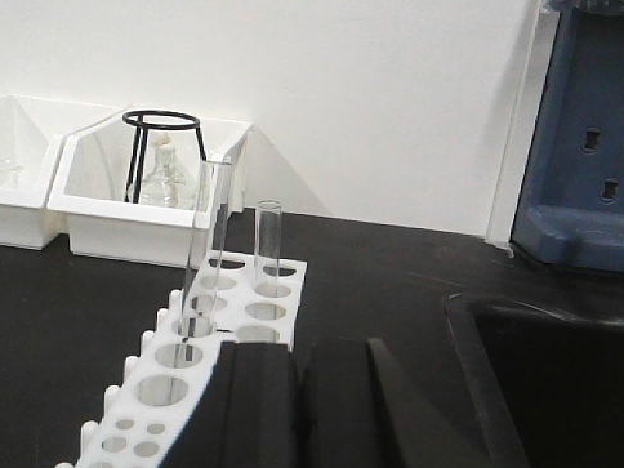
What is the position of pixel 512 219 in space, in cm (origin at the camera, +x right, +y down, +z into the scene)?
(24.5, -1.8, 79.0)

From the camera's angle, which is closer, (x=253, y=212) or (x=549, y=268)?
(x=549, y=268)

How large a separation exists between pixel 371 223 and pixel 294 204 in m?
0.102

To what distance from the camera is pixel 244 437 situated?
0.086 meters

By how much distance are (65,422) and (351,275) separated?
33.7cm

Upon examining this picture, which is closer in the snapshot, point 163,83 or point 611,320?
point 611,320

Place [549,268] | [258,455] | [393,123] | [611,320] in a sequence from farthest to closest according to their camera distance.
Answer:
[393,123]
[549,268]
[611,320]
[258,455]

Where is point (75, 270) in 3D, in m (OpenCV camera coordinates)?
(-0.222, 0.034, 0.599)

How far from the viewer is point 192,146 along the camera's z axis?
2.272 feet

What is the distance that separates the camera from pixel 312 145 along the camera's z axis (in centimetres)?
79.5

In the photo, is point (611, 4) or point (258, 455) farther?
point (611, 4)

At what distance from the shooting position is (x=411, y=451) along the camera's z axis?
0.268 feet

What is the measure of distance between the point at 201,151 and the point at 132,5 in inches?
8.16

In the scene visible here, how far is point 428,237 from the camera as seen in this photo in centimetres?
78.9

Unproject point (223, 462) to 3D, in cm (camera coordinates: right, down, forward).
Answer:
(-1.1, 2.9, 8.1)

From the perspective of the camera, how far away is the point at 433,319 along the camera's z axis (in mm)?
591

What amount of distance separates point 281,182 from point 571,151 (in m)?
0.346

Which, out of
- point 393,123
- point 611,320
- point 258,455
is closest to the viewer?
point 258,455

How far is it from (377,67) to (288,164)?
0.161 m

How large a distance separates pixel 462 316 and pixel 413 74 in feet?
1.021

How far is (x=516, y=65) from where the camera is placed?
74.9cm

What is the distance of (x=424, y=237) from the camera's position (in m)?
0.787

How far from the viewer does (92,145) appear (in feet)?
2.176
